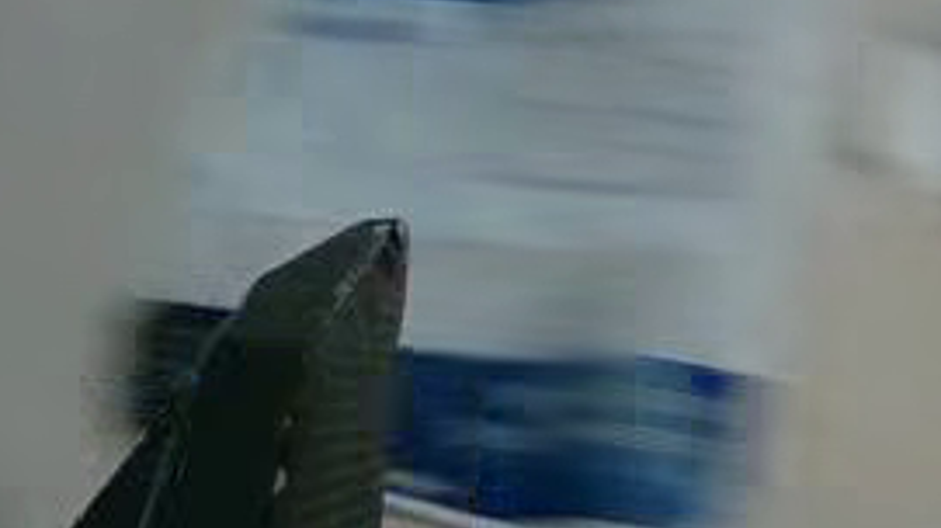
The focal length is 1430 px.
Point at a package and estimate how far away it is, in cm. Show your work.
Location: (539, 46)
Edge pixels: (255, 21), (817, 115)
Size in pixels = √((817 - 255)² + (115 - 21)²) = 570 px
Actual size ≈ 17.2 cm
Distance = focal length × actual size / size in pixels = 1430 × 17.2 / 570 = 43.2 cm
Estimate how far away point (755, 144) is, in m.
0.387
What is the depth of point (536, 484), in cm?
33.9
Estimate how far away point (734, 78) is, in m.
0.398
